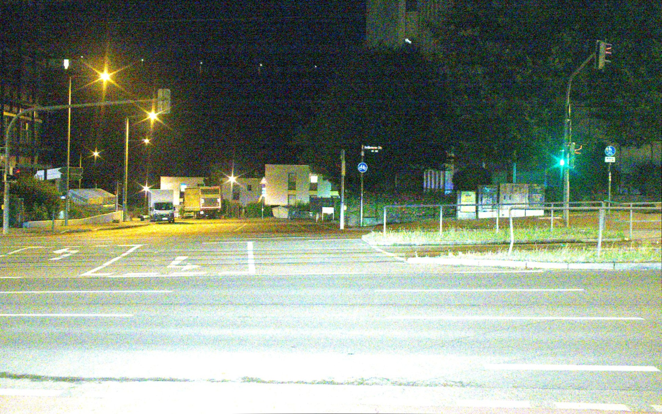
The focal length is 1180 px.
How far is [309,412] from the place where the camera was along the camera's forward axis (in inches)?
327

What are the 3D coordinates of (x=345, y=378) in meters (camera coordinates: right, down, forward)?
(0.14, 1.46, 9.84)

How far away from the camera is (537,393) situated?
30.5 feet

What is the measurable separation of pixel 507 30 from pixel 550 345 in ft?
135

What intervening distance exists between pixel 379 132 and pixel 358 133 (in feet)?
3.81

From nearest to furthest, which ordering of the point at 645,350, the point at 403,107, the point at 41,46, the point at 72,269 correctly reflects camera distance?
the point at 645,350
the point at 72,269
the point at 403,107
the point at 41,46

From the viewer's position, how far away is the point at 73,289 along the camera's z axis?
1807cm

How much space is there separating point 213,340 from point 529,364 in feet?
10.8

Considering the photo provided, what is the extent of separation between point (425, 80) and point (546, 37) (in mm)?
6486

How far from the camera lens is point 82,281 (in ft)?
64.6

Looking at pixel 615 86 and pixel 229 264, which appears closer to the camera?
pixel 229 264

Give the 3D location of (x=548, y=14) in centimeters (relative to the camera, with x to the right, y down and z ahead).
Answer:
(924, -787, 4979)

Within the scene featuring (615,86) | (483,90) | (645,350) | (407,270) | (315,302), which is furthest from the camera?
(615,86)

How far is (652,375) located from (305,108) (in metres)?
67.5

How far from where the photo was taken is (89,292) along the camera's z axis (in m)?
17.4

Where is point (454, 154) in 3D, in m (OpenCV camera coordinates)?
(6.00, -2.27, 56.22)

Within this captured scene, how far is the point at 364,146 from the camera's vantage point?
55.8m

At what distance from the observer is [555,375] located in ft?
33.3

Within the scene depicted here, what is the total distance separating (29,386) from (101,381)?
580mm

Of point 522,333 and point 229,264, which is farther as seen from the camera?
point 229,264

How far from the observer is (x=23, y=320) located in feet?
45.0

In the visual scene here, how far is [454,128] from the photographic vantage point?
51154 mm

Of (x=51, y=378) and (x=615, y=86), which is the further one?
(x=615, y=86)
